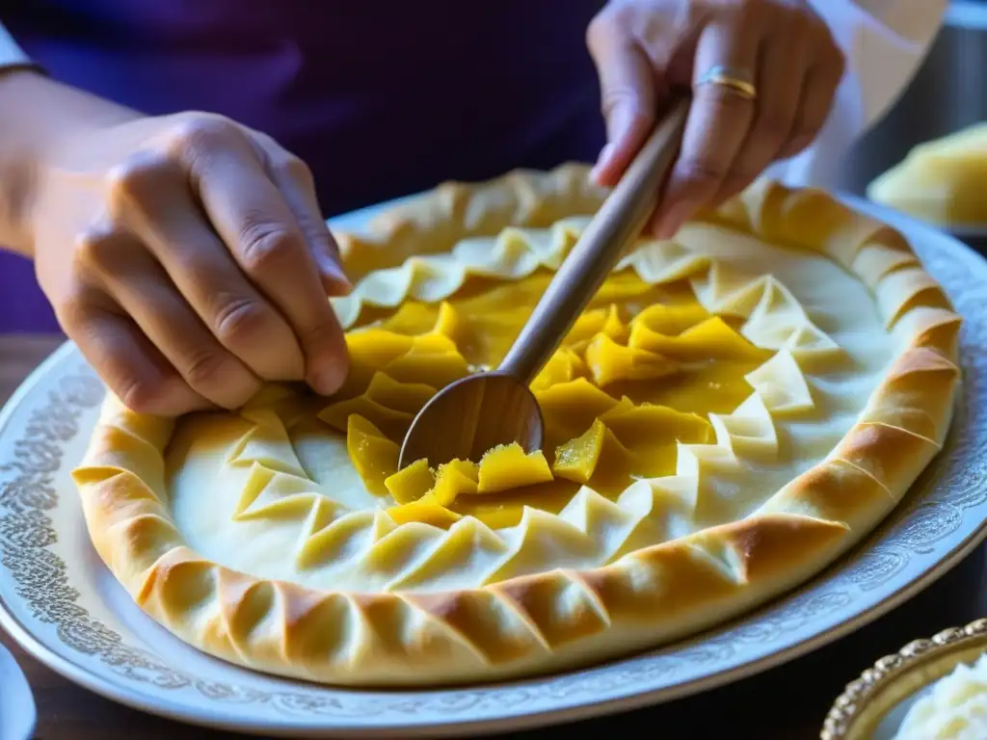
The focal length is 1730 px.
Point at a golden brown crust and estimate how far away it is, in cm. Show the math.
Position in the image: (548, 598)
Endpoints: (140, 604), (957, 373)
Apparent size = √((957 - 140)² + (604 - 373)²) = 849 px
True size ≈ 26.2 cm
Distance from the camera = focal length · true size / apparent size = 1730 · 26.2 / 849 = 53.4 cm
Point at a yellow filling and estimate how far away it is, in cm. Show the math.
Position in the image: (579, 393)
Endpoints: (323, 420), (769, 354)
Apparent size = √((769 - 323)² + (420 - 354)²) = 451 px
True size ≈ 16.4 cm
Distance from the camera = focal length · true size / apparent size = 1730 · 16.4 / 451 = 62.9 cm
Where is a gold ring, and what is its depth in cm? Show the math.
Position in the image: (731, 81)
Endpoints: (706, 73), (756, 89)
Apparent size = √((756 - 706)² + (89 - 73)²) = 52 px
True size ≈ 2.1 cm
Distance from the camera = focal length · true size / apparent size = 1730 · 2.1 / 52 = 69.9 cm
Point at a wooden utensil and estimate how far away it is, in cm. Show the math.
Position in the image: (546, 327)
Endpoints: (435, 465), (686, 98)
Apparent size = √((686 - 435)² + (465 - 98)²) = 445 px
True size ≈ 15.6 cm
Distance from the camera = focal length · true size / apparent size = 1730 · 15.6 / 445 = 60.6 cm
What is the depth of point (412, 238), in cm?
76.3
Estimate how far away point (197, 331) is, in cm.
59.7
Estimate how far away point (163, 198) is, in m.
0.597
